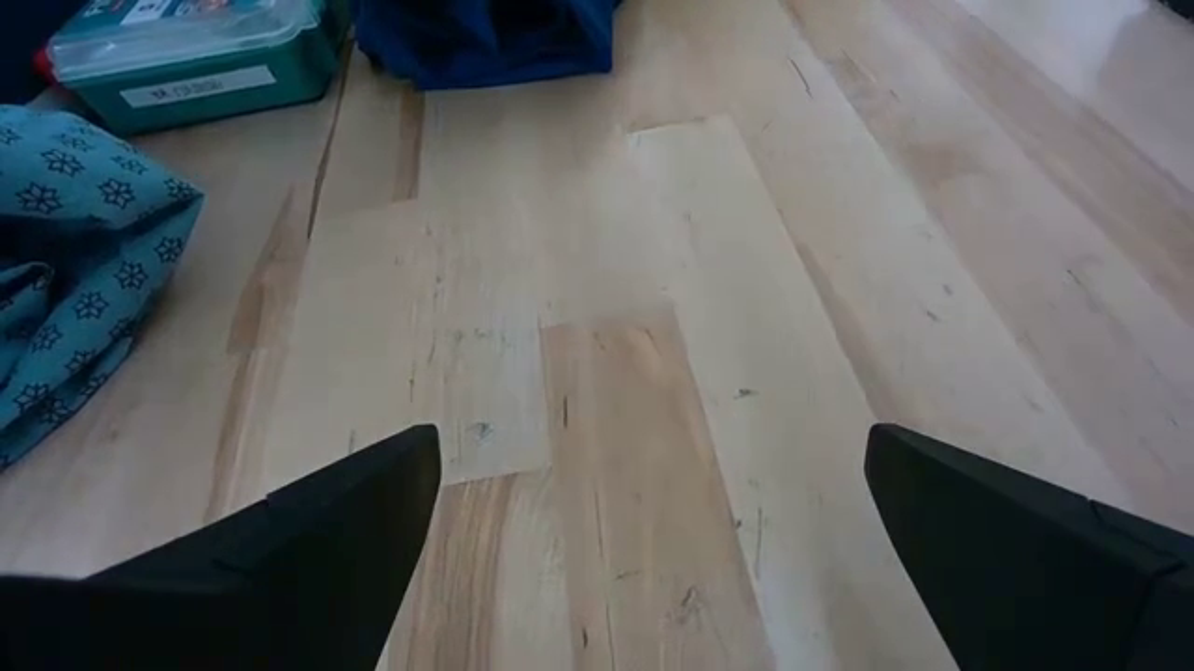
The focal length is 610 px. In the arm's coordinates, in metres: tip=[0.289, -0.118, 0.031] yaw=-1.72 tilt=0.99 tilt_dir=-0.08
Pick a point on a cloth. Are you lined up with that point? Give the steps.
Cloth: pixel (444, 43)
Spot straight below the gripper: (668, 538)
Gap right in the image ~ -0.087 m
Gap up in the image ~ 0.228 m
Image right, in the arm's axes = (cos(yaw), sin(yaw)) = (cos(-1.72), sin(-1.72)) = (-0.149, -0.989)
Image up, in the arm's axes = (-sin(yaw), cos(yaw)) = (0.989, -0.149)
Move = gap right * image right + gap up * image up = -0.087 * (-0.149, -0.989) + 0.228 * (0.989, -0.149) = (0.238, 0.052) m
Target = tip + move = (0.289, -0.118) + (0.238, 0.052) = (0.527, -0.066) m
Length of the move = sqrt(0.238**2 + 0.052**2) = 0.244 m
Lined up (within 0.02 m)? 0.244 >= 0.02, so no
